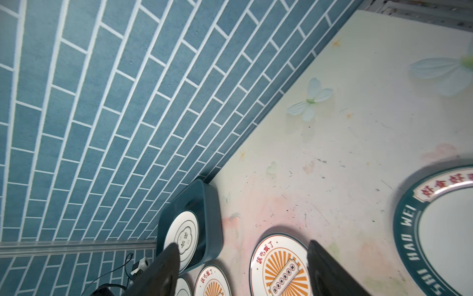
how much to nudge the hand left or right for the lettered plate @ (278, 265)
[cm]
Best guess: 9 centimetres to the right.
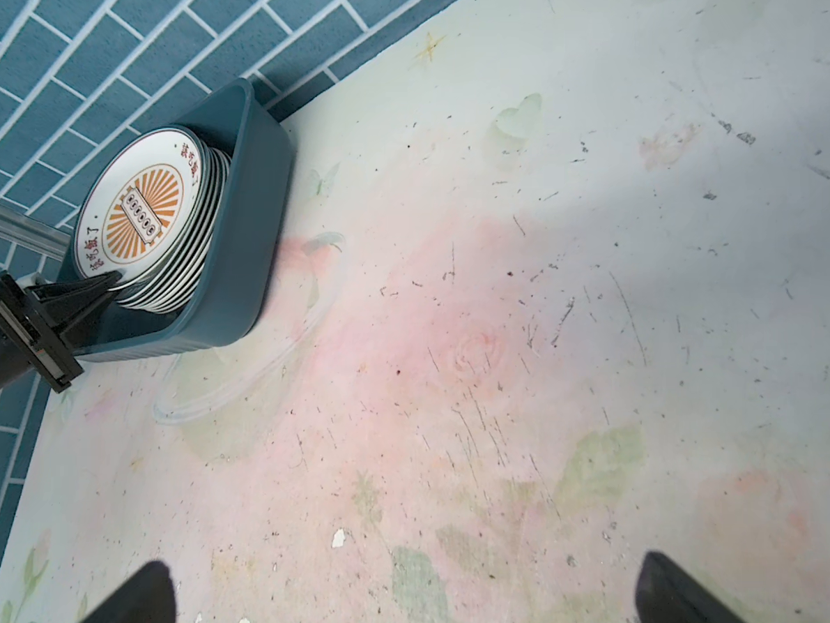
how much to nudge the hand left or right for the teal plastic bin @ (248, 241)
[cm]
Best guess: 13 centimetres to the left.
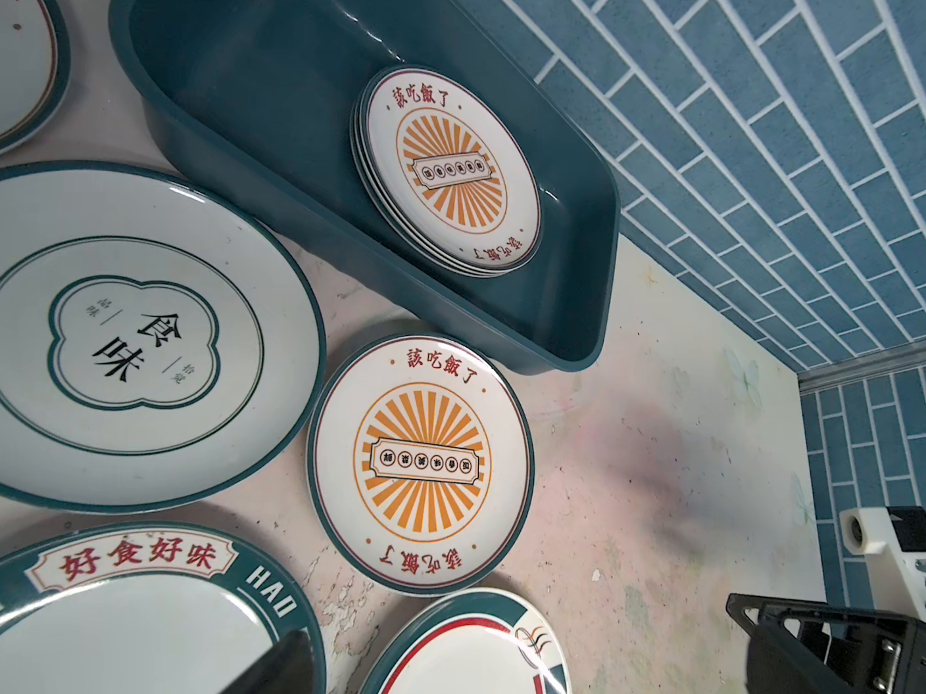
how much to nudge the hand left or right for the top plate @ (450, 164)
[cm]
Best guess: 6 centimetres to the left.
